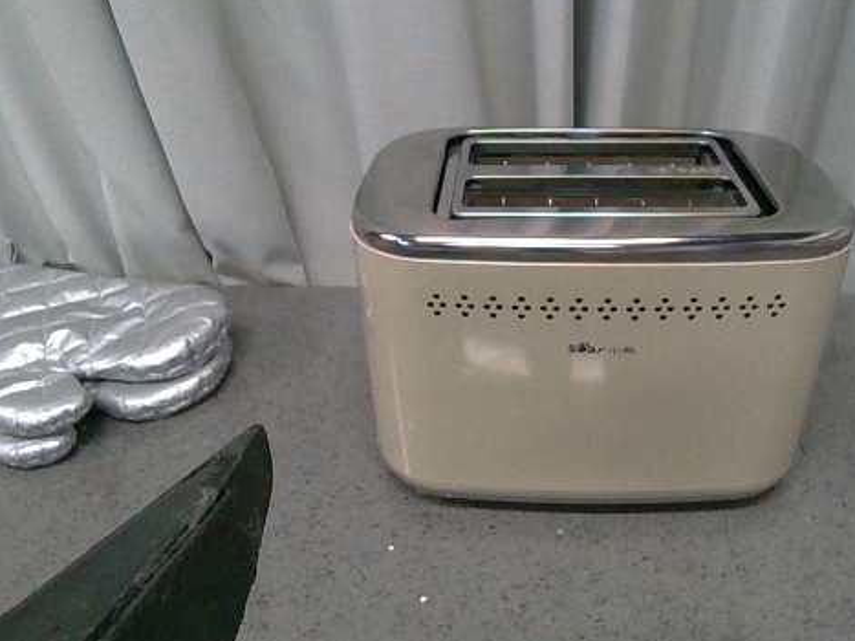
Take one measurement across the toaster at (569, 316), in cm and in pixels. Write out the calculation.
True size ≈ 23.0 cm
Edges: (363, 316), (832, 316)
Size in the image = 832 - 363 = 469 px
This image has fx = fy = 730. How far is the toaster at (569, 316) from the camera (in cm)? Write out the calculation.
Distance from the camera = focal length * true size / size in the image = 730 * 23.0 / 469 = 35.8 cm
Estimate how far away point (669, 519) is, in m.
0.42
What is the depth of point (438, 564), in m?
0.39
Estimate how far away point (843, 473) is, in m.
0.45
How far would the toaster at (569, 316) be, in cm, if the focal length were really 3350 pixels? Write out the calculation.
Distance from the camera = focal length * true size / size in the image = 3350 * 23.0 / 469 = 164.3 cm
